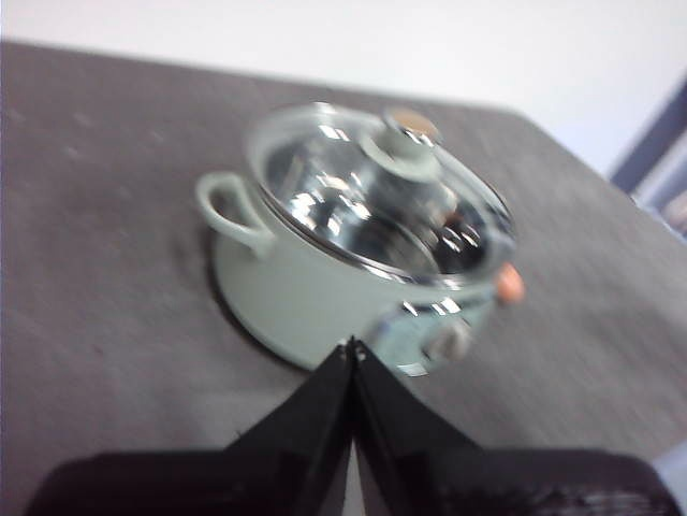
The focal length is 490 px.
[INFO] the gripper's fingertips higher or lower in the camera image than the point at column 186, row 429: higher
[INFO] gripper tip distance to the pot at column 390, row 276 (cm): 19
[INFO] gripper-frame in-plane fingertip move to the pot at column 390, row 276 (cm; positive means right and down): (3, 5)
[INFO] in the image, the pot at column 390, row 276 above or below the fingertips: above
